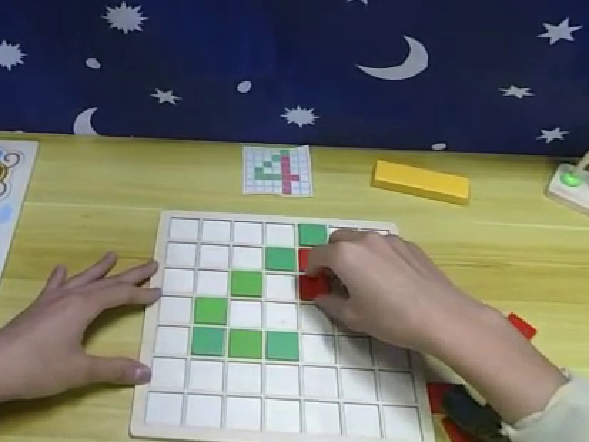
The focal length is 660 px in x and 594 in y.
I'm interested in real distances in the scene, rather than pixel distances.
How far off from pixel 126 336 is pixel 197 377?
68 mm

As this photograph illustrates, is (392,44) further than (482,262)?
No

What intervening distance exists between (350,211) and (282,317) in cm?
14.5

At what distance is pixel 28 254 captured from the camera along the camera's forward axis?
56.1 centimetres

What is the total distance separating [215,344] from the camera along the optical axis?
53.6 centimetres

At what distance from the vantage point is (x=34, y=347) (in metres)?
0.437

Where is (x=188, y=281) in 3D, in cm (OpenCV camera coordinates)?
(-9.3, 5.8, 57.1)

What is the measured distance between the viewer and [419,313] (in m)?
0.462

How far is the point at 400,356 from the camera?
0.553 metres

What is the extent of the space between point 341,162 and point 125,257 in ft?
0.812

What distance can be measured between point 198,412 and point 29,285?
184 mm

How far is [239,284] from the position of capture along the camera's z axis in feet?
1.887

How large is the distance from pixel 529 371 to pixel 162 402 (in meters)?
0.257

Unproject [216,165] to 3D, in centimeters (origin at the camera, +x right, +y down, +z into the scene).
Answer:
(-8.0, -6.2, 66.7)

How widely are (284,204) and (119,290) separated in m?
0.199

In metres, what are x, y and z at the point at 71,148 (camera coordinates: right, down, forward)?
(-0.230, -0.082, 0.650)

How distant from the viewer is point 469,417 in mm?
479

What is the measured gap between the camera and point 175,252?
1.925ft

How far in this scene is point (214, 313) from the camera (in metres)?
0.552
